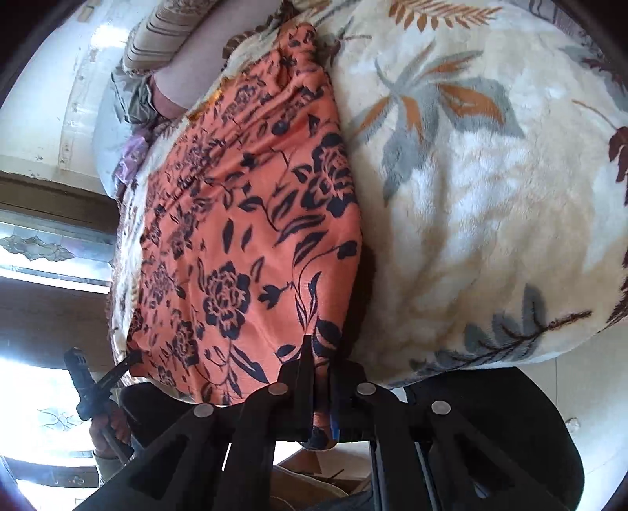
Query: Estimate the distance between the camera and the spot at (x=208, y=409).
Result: Approximately 66 millimeters.
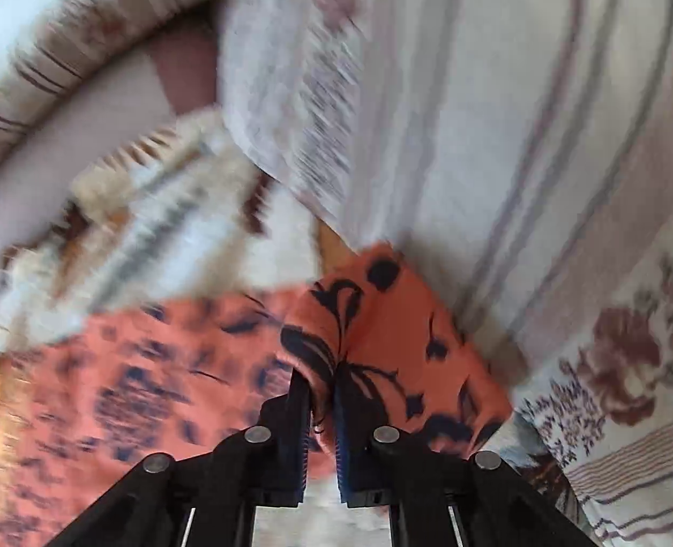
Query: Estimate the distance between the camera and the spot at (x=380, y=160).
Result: Approximately 204 millimeters.
